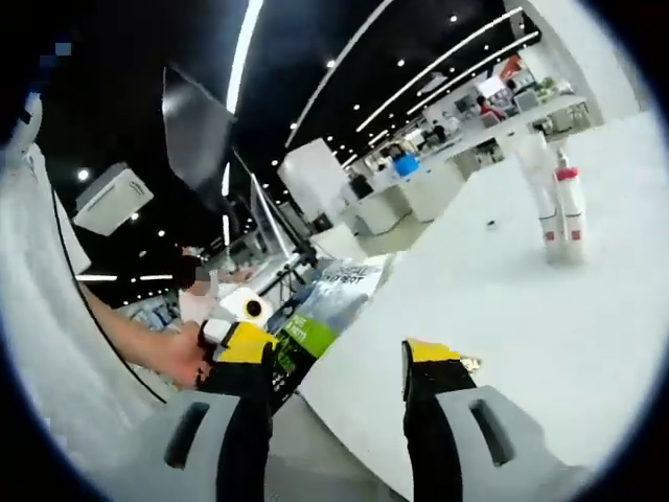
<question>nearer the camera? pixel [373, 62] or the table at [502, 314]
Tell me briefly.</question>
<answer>The table at [502, 314], I think.</answer>
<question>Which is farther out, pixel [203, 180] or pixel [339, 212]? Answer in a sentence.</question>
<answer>Pixel [339, 212], it's more distant.</answer>
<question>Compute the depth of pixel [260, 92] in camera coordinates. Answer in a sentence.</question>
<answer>It's 2.353 metres away.</answer>
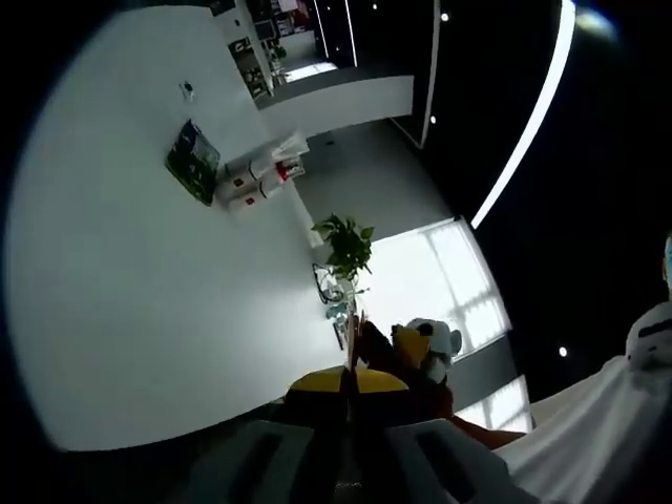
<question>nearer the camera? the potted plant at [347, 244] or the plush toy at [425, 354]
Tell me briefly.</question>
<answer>The plush toy, I think.</answer>
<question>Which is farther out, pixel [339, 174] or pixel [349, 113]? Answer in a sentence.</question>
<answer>Pixel [339, 174], it's more distant.</answer>
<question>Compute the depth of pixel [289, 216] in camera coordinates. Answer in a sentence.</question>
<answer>It's 0.938 metres away.</answer>
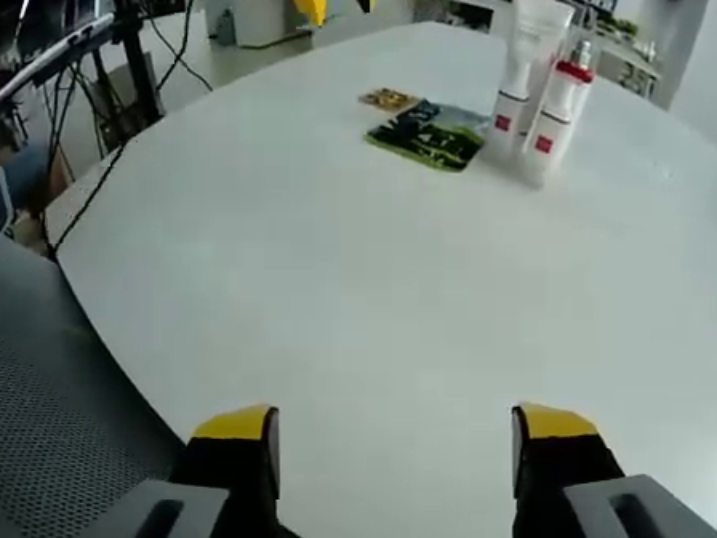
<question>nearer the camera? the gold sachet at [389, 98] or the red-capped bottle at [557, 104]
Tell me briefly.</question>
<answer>The red-capped bottle, I think.</answer>
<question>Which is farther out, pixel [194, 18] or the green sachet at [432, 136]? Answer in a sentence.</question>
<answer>Pixel [194, 18], it's more distant.</answer>
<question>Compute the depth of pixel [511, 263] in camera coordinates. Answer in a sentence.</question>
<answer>It's 0.241 metres away.</answer>
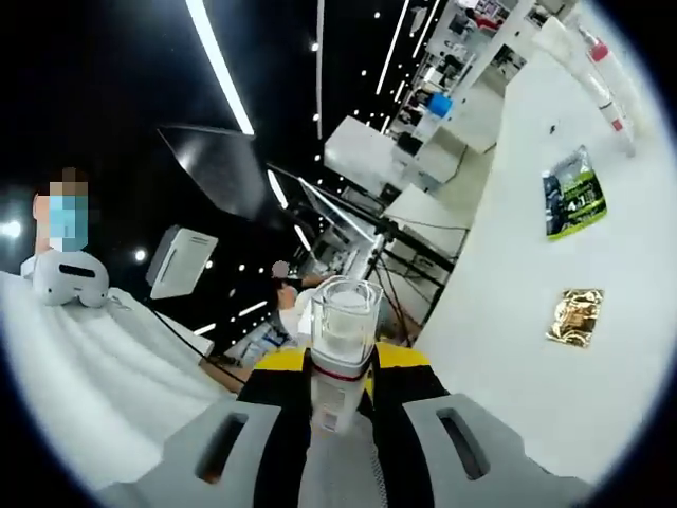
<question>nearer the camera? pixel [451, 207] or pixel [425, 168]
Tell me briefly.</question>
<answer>Pixel [451, 207], I think.</answer>
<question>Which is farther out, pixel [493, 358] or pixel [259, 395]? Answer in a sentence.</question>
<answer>Pixel [493, 358], it's more distant.</answer>
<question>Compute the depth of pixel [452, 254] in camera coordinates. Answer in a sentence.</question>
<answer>It's 1.909 metres away.</answer>
